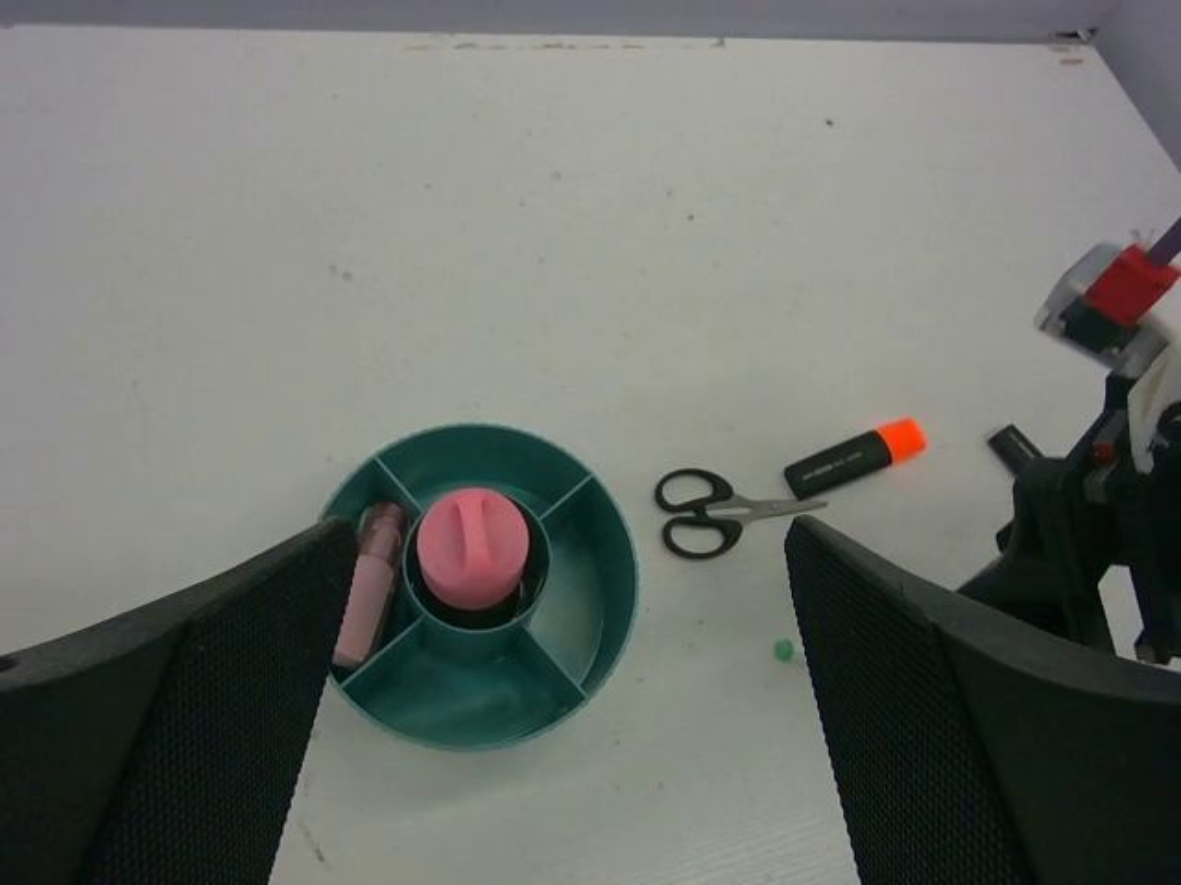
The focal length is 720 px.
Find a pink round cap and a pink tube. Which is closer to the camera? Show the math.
Pink round cap: pixel (477, 544), depth: about 26.1 cm
Pink tube: pixel (369, 587), depth: about 31.7 cm
Compare the depths: 26.1 < 31.7
Closer to the camera: pink round cap
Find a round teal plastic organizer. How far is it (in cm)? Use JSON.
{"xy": [465, 688], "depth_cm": 36.1}
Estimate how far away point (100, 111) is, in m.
0.501
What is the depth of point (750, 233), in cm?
56.4
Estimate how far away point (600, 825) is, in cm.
37.3
